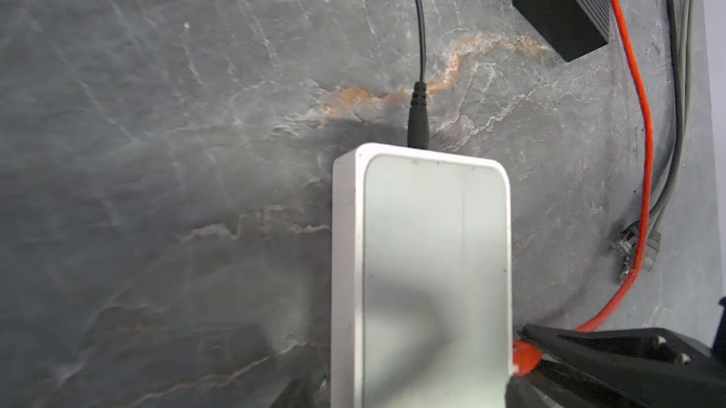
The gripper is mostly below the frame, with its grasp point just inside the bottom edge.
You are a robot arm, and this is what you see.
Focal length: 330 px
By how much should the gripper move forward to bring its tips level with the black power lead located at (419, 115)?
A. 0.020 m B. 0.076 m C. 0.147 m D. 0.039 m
B.
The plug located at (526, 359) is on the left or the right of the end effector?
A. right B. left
A.
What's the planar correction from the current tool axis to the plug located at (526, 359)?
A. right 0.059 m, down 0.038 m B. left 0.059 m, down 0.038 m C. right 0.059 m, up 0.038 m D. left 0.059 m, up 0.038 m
A.
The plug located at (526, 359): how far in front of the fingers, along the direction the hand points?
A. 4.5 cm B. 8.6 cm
A.
